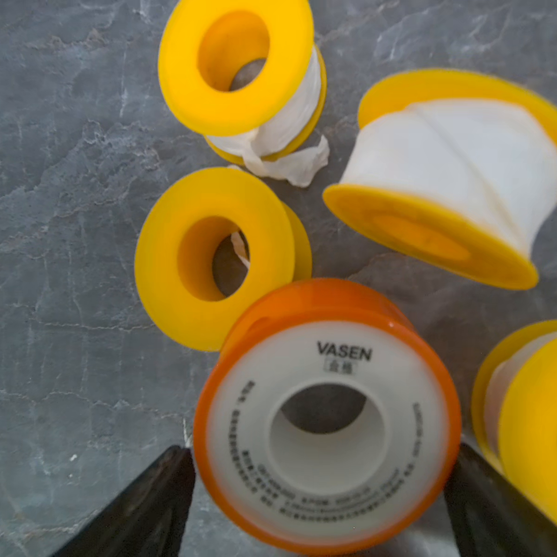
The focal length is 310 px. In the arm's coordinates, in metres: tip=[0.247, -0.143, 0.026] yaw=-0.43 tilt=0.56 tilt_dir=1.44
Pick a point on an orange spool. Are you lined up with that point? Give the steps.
Orange spool: pixel (320, 494)
Spot straight below the gripper: (316, 457)
Gap right in the image ≈ 0.003 m
Gap up in the image ≈ -0.005 m
Image right, in the arm's axes = (cos(yaw), sin(yaw)) = (cos(-0.43), sin(-0.43)) = (0.909, -0.417)
Image up, in the arm's axes = (-sin(yaw), cos(yaw)) = (0.417, 0.909)
Move = gap right × image right + gap up × image up = 0.003 × (0.909, -0.417) + (-0.005) × (0.417, 0.909) = (0.001, -0.006) m
Goal = tip + move = (0.247, -0.143) + (0.001, -0.006) = (0.248, -0.149) m
Length of the move = √(0.001² + (-0.006)²) = 0.006 m
Lined up (within 0.02 m)? 0.006 < 0.02, so yes
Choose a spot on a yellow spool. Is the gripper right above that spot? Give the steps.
Yellow spool: pixel (218, 202)
Spot straight below the gripper: (316, 457)
Gap right in the image ≈ -0.033 m
Gap up in the image ≈ 0.076 m
Image right, in the arm's axes = (cos(yaw), sin(yaw)) = (cos(-0.43), sin(-0.43)) = (0.909, -0.417)
Image up, in the arm's axes = (-sin(yaw), cos(yaw)) = (0.417, 0.909)
Move = gap right × image right + gap up × image up = -0.033 × (0.909, -0.417) + 0.076 × (0.417, 0.909) = (0.002, 0.083) m
Goal = tip + move = (0.247, -0.143) + (0.002, 0.083) = (0.249, -0.060) m
Length of the move = √(0.002² + 0.083²) = 0.083 m
Lined up (within 0.02 m)? 0.083 ≥ 0.02, so no
